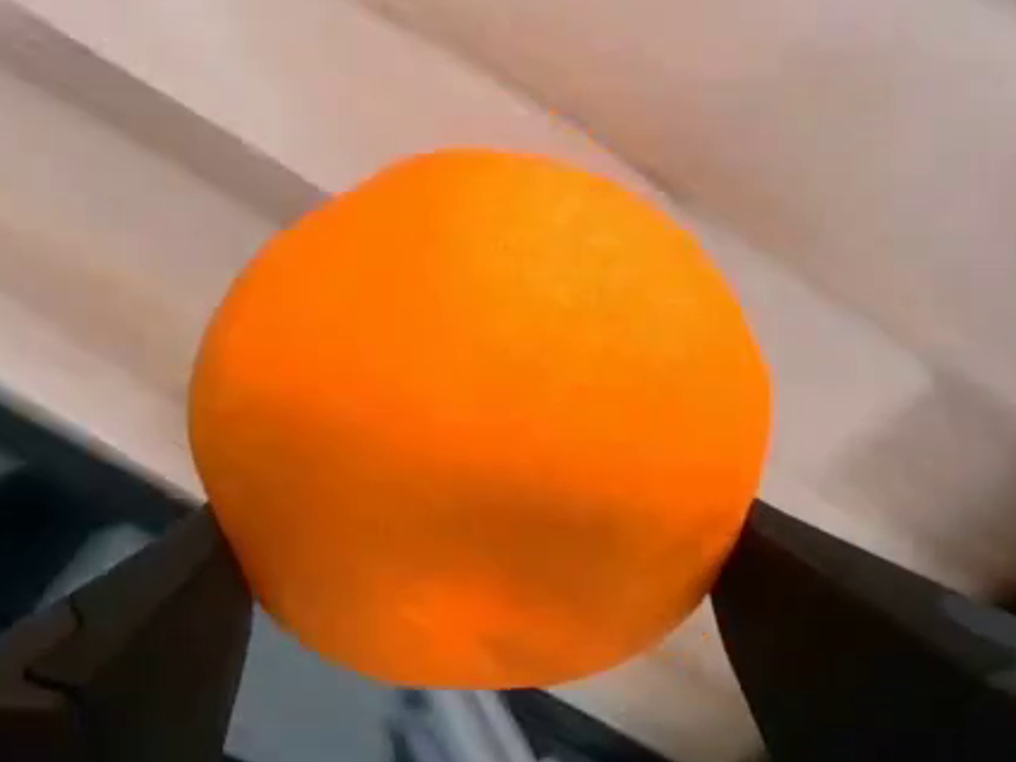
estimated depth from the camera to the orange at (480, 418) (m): 0.082
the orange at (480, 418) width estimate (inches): 2.5
